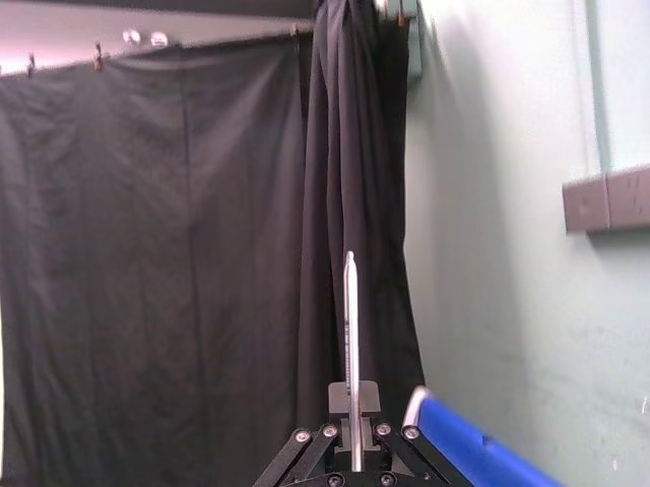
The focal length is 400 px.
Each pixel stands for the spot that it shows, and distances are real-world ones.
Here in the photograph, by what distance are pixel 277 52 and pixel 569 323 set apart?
109.4 centimetres

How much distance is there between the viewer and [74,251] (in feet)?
4.23

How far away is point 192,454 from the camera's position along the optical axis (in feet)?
3.98

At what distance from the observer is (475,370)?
104.4 cm

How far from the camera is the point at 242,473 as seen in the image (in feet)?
3.90

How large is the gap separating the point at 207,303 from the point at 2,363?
72.6cm

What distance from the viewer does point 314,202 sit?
1086 millimetres

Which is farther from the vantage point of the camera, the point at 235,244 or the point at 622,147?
the point at 235,244

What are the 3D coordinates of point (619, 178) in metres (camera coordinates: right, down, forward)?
(0.442, -0.110, 0.603)

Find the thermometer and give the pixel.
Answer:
[351, 326]

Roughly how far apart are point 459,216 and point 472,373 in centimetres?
42.3

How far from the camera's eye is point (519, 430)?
89.1 centimetres

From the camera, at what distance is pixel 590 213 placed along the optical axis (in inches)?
25.86

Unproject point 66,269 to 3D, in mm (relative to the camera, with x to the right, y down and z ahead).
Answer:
(-853, 63, 1290)

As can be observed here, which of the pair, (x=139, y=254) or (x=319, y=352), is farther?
(x=139, y=254)

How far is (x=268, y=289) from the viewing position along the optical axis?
1.20 m

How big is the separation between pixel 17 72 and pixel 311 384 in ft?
4.61

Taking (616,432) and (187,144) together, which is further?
(187,144)
